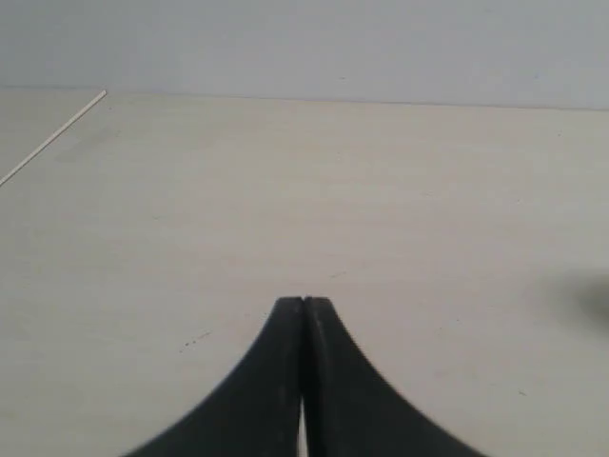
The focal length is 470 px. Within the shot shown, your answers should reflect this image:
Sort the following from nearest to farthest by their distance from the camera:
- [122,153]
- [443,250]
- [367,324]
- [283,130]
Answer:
[367,324] < [443,250] < [122,153] < [283,130]

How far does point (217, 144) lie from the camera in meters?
0.555

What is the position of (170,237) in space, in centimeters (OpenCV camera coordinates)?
(-11.6, 2.7, 41.3)

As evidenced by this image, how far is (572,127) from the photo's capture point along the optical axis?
58.9 centimetres

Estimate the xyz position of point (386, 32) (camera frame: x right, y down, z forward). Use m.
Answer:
(0.106, -0.220, 0.595)

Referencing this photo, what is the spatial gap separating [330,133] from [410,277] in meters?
0.256

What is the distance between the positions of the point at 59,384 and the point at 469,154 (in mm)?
450

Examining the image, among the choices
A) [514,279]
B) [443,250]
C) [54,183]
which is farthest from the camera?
[54,183]

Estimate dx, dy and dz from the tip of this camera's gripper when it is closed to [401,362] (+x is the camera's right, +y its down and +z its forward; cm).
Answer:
(6.3, 7.0, 19.0)

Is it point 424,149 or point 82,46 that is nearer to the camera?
point 424,149

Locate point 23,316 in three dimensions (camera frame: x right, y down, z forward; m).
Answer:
(-0.201, 0.079, 0.341)

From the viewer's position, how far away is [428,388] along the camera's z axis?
0.965 ft

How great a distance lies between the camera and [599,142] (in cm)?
55.7

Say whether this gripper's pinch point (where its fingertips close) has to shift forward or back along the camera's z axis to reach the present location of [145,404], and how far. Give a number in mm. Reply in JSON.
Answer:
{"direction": "forward", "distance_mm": 166}

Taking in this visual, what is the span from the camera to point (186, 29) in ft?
2.028

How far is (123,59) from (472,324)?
56.5 cm

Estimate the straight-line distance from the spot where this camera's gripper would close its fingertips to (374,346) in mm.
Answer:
215

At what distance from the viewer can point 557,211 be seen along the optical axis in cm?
44.5

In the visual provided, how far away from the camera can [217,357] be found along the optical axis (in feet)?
1.025

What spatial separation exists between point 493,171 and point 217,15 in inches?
15.29

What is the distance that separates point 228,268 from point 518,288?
0.227 metres

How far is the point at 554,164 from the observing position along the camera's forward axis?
1.694 ft

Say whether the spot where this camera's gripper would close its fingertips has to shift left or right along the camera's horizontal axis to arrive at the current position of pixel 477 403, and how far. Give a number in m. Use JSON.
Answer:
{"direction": "right", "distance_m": 0.104}

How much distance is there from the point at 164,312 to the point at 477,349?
221 mm

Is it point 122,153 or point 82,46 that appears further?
point 82,46

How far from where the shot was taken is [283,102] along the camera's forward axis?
65.4cm
